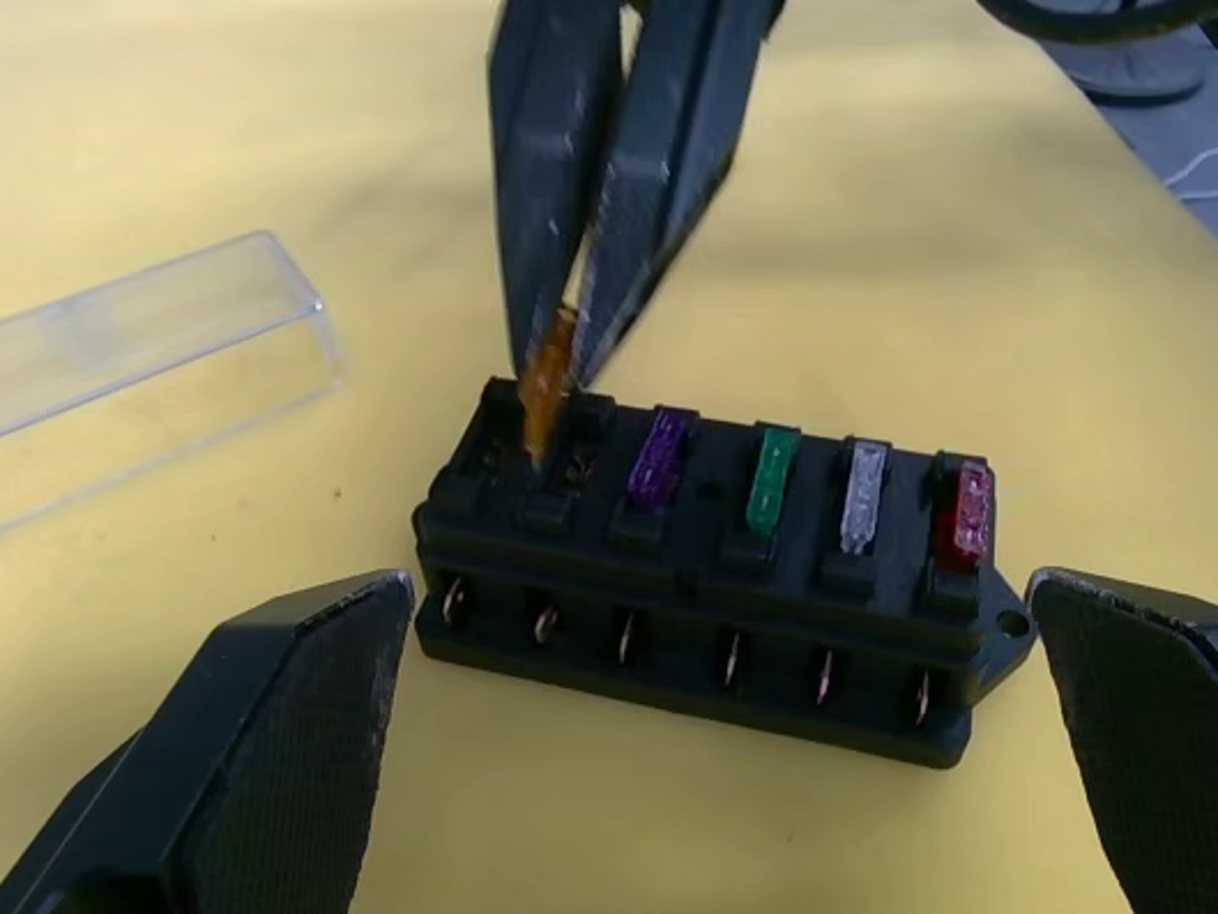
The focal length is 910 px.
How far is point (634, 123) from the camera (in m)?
0.11
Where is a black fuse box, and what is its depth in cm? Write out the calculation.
Location: (673, 608)
Edges: (696, 714), (754, 427)
Size in pixels = sqrt((754 - 696)**2 + (714 - 427)**2) = 293 px
True size ~ 5.1 cm
Distance from the camera = focal length * true size / size in pixels = 910 * 5.1 / 293 = 15.8 cm
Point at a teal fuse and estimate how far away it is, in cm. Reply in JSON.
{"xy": [781, 443], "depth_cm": 15.6}
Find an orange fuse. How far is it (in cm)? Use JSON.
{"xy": [546, 378], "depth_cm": 12.6}
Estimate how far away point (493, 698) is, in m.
0.16
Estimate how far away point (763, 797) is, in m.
0.15
